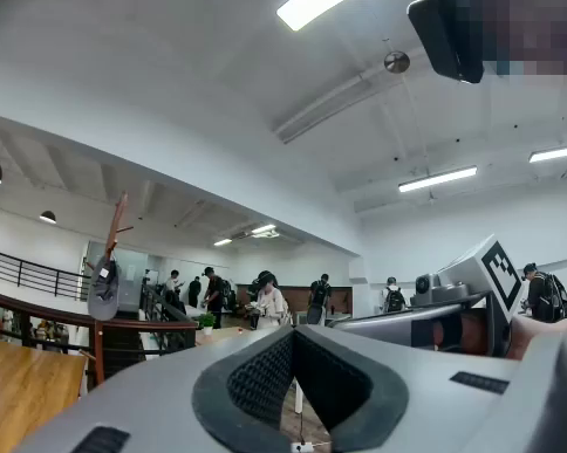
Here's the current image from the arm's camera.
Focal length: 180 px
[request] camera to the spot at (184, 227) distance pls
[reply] Around 617.5 centimeters.
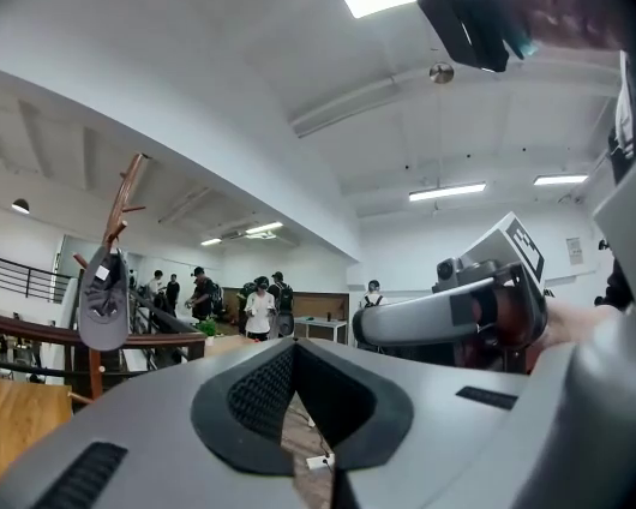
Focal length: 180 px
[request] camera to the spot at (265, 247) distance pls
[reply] Around 547.5 centimeters.
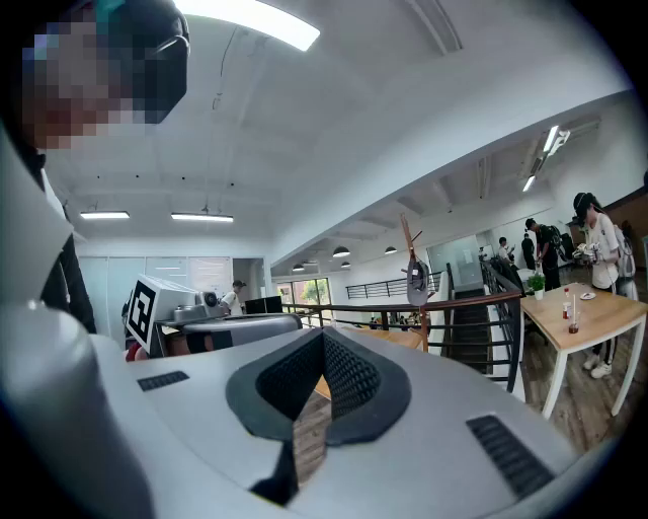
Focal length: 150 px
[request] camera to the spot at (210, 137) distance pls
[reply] Around 180.8 centimeters.
